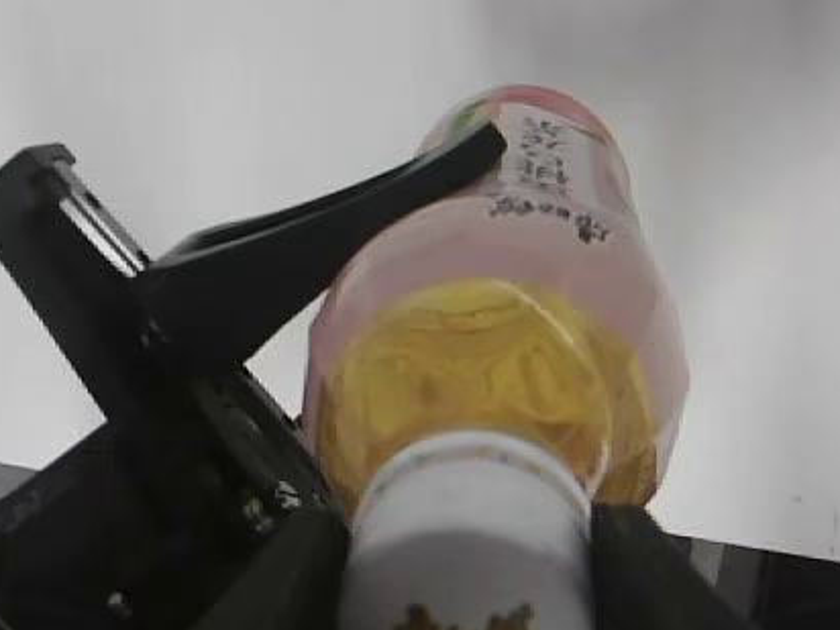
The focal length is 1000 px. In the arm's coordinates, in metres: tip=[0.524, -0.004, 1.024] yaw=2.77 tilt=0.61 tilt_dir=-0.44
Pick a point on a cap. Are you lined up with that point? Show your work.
Cap: at (467, 602)
Spot straight below the gripper: (470, 580)
Offset right in the image: about 0.009 m
Offset up in the image: about 0.008 m, after correcting for the viewing angle (in raw pixels, the point is below the landing spot)
Image right, in the arm's axes = (cos(yaw), sin(yaw)) = (cos(2.77), sin(2.77)) = (-0.932, 0.363)
Image up, in the arm's axes = (-sin(yaw), cos(yaw)) = (-0.363, -0.932)
Move = offset right * image right + offset up * image up = 0.009 * (-0.932, 0.363) + 0.008 * (-0.363, -0.932) = (-0.011, -0.004) m
Target = tip + move = (0.524, -0.004) + (-0.011, -0.004) = (0.513, -0.008) m
Length of the move = sqrt((-0.011)^2 + (-0.004)^2) = 0.012 m
Lined up (within 0.02 m)? 0.012 < 0.02, so yes
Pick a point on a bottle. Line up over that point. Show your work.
Bottle: at (506, 359)
Spot straight below the gripper: (470, 580)
Offset right in the image: about -0.006 m, after correcting for the viewing angle (in raw pixels, the point is right of the landing spot)
Offset up in the image: about 0.021 m
Image right, in the arm's axes = (cos(yaw), sin(yaw)) = (cos(2.77), sin(2.77)) = (-0.932, 0.363)
Image up, in the arm's axes = (-sin(yaw), cos(yaw)) = (-0.363, -0.932)
Move = offset right * image right + offset up * image up = -0.006 * (-0.932, 0.363) + 0.021 * (-0.363, -0.932) = (-0.002, -0.022) m
Target = tip + move = (0.524, -0.004) + (-0.002, -0.022) = (0.522, -0.026) m
Length of the move = sqrt((-0.002)^2 + (-0.022)^2) = 0.022 m
Lined up before moving (within 0.02 m)? 0.022 >= 0.02, so no
